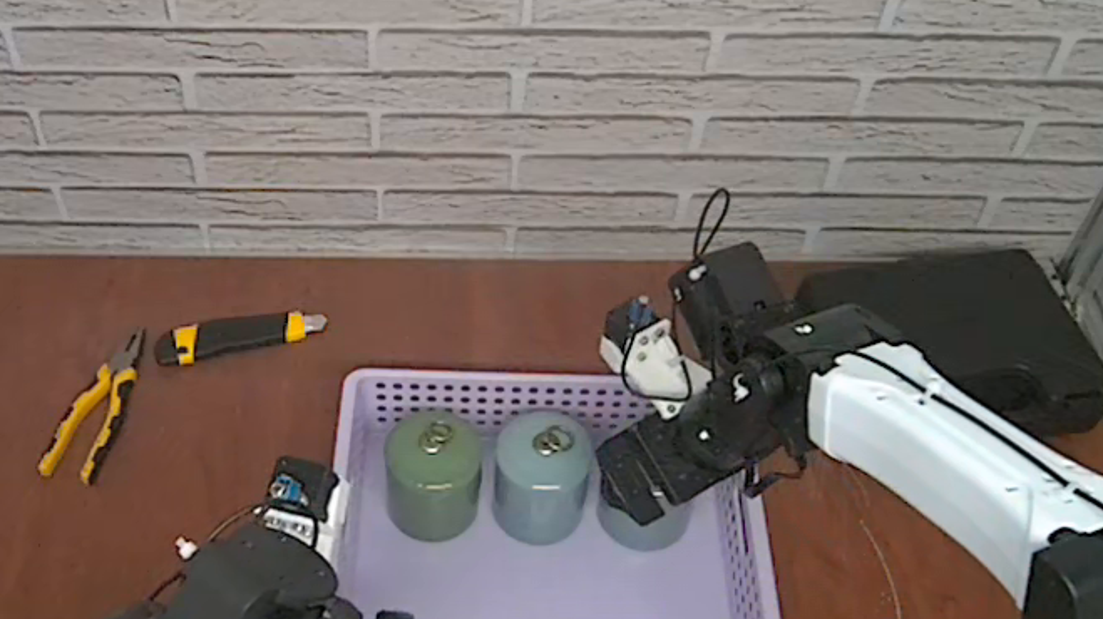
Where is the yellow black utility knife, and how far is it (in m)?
(179, 348), 1.139 m
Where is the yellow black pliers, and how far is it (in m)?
(107, 395), 1.099 m
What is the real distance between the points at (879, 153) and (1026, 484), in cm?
67.8
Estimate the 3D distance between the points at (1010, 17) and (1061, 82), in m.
0.09
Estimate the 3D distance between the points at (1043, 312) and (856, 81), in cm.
27.7
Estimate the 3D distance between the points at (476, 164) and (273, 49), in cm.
22.7
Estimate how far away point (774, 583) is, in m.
0.91
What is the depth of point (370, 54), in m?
1.08
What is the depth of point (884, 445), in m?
0.64
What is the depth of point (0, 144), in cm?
116.0
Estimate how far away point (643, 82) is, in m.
1.11
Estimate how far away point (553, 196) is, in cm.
121.2
